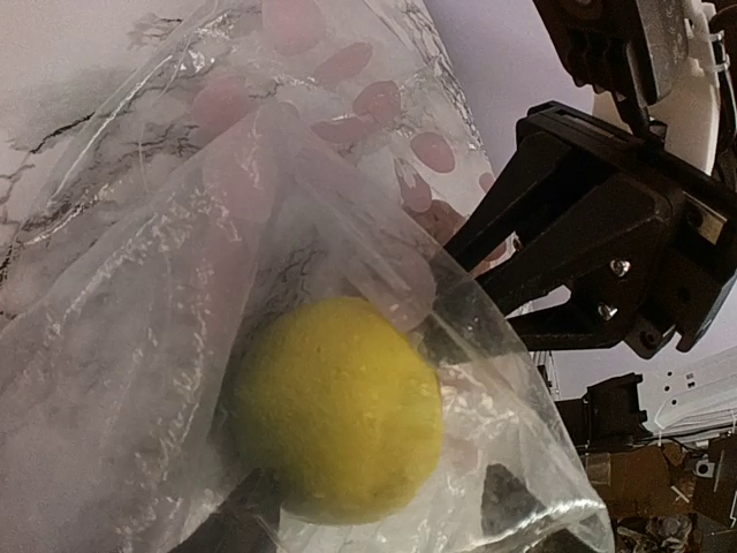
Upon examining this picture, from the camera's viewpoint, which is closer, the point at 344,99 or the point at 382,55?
the point at 344,99

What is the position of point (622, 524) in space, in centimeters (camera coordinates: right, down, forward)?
(191.0, 186.3, 219.3)

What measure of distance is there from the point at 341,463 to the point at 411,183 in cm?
21.5

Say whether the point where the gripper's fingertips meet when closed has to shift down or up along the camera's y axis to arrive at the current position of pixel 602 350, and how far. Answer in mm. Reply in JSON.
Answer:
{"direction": "down", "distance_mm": 68}

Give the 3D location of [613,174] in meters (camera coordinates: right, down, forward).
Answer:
(0.074, -0.034, 0.103)

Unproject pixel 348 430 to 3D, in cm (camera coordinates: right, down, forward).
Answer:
(-0.7, 3.7, 9.5)

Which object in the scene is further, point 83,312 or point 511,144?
point 511,144

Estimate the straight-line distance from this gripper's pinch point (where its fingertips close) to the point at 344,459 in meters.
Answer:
0.012

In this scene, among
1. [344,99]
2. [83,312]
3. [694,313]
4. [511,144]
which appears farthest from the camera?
[511,144]

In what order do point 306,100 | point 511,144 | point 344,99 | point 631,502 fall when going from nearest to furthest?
point 306,100 < point 344,99 < point 511,144 < point 631,502

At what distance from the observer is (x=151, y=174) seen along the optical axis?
0.106 meters

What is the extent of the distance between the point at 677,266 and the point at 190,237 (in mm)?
165

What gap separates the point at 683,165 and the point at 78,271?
0.608 feet

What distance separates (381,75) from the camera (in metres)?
0.267

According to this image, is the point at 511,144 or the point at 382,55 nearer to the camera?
the point at 382,55

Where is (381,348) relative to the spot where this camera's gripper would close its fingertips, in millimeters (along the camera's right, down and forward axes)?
(1, -35, 13)

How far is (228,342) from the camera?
120 mm

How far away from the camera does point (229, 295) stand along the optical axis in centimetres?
12.5

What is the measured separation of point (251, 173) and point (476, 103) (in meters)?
0.468

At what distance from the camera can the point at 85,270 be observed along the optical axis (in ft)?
0.276

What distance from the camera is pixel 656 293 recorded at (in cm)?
11.7

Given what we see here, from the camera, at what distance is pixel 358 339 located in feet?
0.349

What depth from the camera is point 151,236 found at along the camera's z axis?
0.103m

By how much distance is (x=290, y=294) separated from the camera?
14.7 cm

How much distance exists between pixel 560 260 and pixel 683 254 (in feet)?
0.178

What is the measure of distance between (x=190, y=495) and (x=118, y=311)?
0.057 m

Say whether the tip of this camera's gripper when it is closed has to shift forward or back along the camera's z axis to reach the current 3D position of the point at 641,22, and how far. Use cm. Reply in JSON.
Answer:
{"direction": "back", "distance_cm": 3.3}
